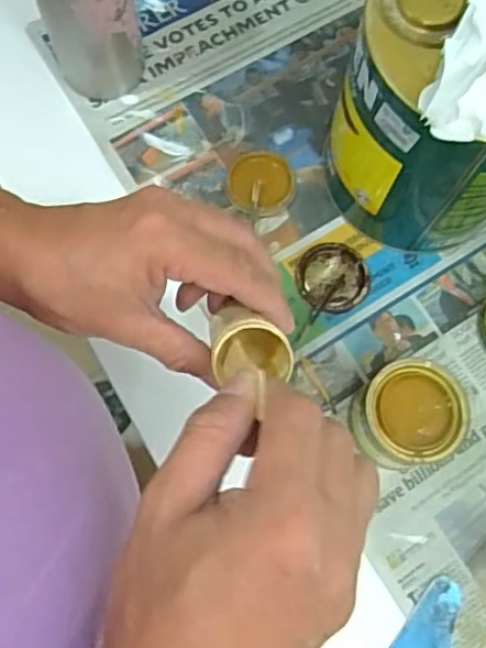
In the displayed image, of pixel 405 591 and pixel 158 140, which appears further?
pixel 158 140

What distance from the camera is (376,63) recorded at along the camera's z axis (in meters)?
0.40

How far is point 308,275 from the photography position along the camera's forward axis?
0.57 meters

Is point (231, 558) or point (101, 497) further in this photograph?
point (101, 497)

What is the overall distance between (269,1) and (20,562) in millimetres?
569

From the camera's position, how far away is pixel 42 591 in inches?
10.32

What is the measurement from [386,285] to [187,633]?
384mm

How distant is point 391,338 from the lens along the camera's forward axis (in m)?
0.56

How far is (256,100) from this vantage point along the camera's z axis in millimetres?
609

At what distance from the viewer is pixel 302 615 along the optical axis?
24.7 centimetres

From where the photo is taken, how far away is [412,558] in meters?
0.52

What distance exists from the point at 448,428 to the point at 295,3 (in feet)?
1.42

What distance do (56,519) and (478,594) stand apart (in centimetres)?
36.1

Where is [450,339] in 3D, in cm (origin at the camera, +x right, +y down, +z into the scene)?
(17.1, 1.1, 55.9)

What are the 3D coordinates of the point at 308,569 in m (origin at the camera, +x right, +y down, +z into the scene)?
(0.023, 0.083, 0.241)

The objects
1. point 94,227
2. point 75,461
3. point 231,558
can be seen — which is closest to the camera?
point 231,558

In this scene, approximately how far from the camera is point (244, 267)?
0.34m

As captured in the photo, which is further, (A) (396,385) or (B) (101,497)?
(A) (396,385)

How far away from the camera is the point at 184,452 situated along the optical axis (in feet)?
0.89

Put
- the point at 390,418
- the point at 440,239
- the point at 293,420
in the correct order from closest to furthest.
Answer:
the point at 293,420 < the point at 390,418 < the point at 440,239

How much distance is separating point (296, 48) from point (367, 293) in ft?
0.82

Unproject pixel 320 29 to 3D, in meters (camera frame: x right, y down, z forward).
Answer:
(0.075, -0.284, 0.624)

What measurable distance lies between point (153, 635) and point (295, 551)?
5.6 centimetres
